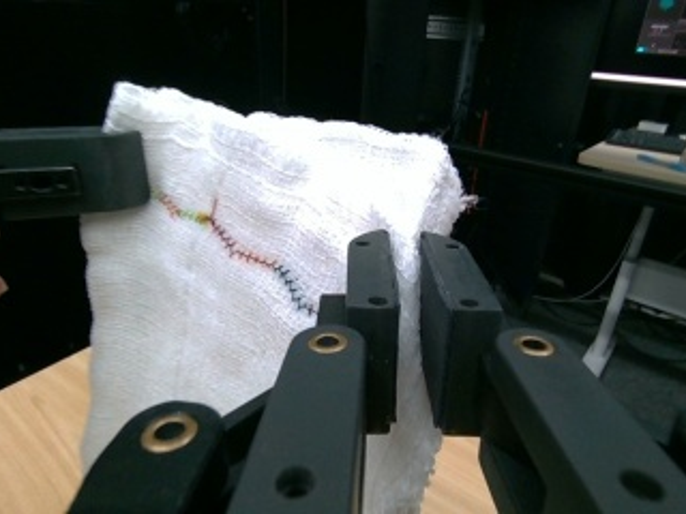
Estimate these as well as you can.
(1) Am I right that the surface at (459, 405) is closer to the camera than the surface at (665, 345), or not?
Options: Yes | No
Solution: Yes
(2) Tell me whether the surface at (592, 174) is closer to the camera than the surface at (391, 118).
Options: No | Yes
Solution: Yes
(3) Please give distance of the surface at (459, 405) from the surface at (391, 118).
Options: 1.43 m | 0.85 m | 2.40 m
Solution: 1.43 m
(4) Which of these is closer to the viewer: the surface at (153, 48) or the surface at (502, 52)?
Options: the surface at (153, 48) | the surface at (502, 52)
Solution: the surface at (153, 48)
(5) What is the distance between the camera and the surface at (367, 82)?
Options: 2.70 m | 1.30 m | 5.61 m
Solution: 1.30 m
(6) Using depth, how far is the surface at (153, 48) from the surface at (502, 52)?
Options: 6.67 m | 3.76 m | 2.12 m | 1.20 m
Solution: 1.20 m
